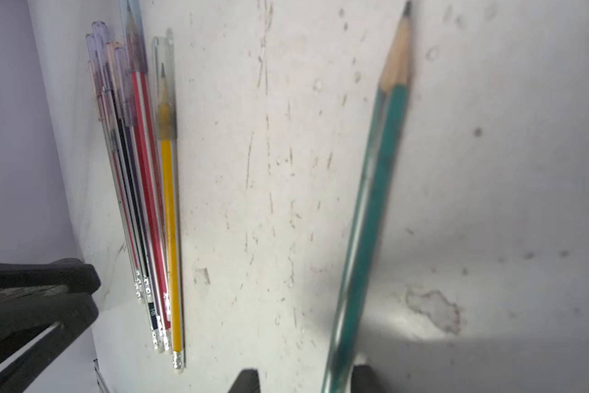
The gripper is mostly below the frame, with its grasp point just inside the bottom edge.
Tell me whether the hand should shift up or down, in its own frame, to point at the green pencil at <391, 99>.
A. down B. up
B
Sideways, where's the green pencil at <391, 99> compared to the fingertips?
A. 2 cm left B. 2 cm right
B
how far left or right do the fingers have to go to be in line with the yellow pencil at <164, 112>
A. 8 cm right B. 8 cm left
B
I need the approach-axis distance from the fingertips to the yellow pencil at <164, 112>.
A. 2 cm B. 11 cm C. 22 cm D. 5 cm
B
